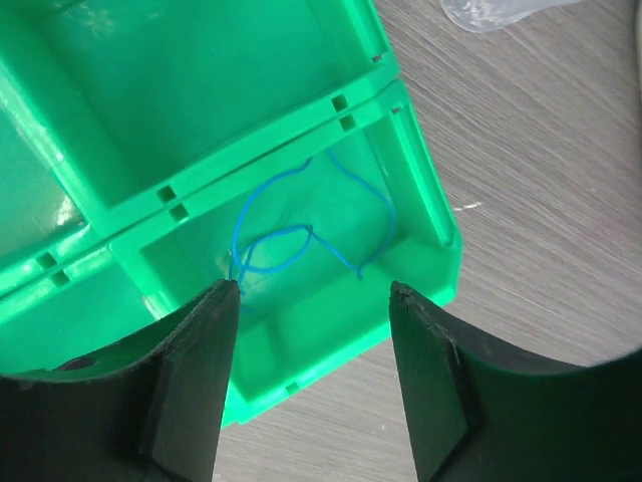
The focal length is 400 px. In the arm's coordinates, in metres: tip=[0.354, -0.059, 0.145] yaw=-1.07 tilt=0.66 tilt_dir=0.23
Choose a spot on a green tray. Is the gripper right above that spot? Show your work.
Green tray: pixel (136, 100)
Going straight down, the gripper lands at: (277, 224)
Error right in the picture ≈ -0.081 m
Error up in the picture ≈ 0.079 m
Picture right, in the arm's axes = (cos(yaw), sin(yaw)) = (cos(-1.07), sin(-1.07)) = (0.480, -0.877)
Picture up, in the arm's axes = (-sin(yaw), cos(yaw)) = (0.877, 0.480)
Move = error right * picture right + error up * picture up = -0.081 * (0.480, -0.877) + 0.079 * (0.877, 0.480) = (0.030, 0.109) m
Goal = tip + move = (0.354, -0.059) + (0.030, 0.109) = (0.384, 0.050) m
Length of the move = sqrt(0.030^2 + 0.109^2) = 0.113 m
Lined up (within 0.02 m)? 0.113 >= 0.02, so no
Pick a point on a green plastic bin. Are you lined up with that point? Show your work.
Green plastic bin: pixel (311, 316)
Going straight down, the gripper lands at: (277, 224)
Error right in the picture ≈ 0.019 m
Error up in the picture ≈ -0.056 m
Picture right, in the arm's axes = (cos(yaw), sin(yaw)) = (cos(-1.07), sin(-1.07)) = (0.480, -0.877)
Picture up, in the arm's axes = (-sin(yaw), cos(yaw)) = (0.877, 0.480)
Move = error right * picture right + error up * picture up = 0.019 * (0.480, -0.877) + (-0.056) * (0.877, 0.480) = (-0.040, -0.044) m
Goal = tip + move = (0.354, -0.059) + (-0.040, -0.044) = (0.314, -0.103) m
Length of the move = sqrt((-0.040)^2 + (-0.044)^2) = 0.059 m
Lined up (within 0.02 m)? 0.059 >= 0.02, so no
